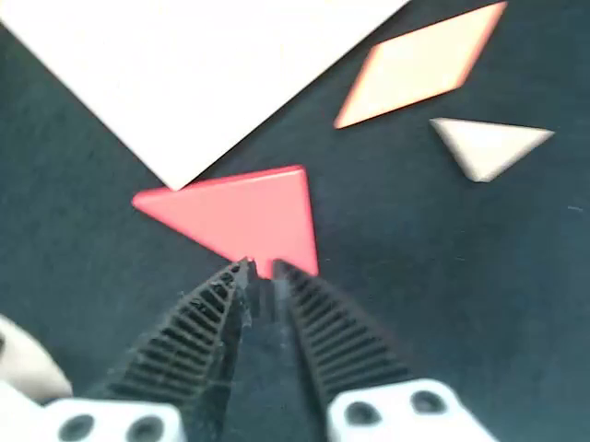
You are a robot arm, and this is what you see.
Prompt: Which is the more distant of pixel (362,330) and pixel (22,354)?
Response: Pixel (22,354).

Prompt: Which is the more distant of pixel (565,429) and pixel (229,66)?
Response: Pixel (565,429).

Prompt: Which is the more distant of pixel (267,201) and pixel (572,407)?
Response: Pixel (572,407).

